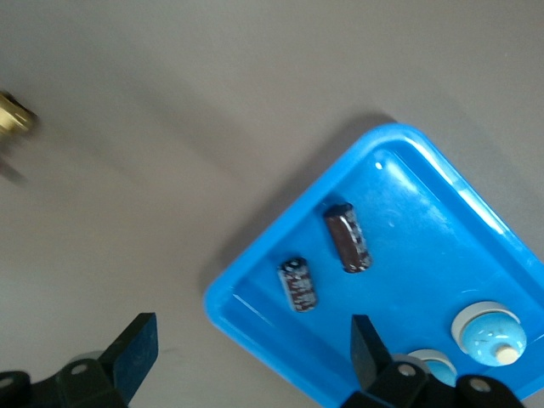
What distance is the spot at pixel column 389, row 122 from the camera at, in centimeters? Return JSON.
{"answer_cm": 29}

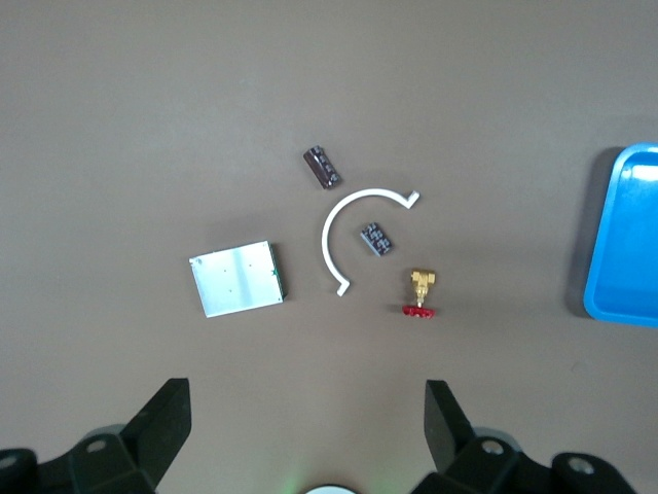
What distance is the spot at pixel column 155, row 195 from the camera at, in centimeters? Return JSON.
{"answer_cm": 65}

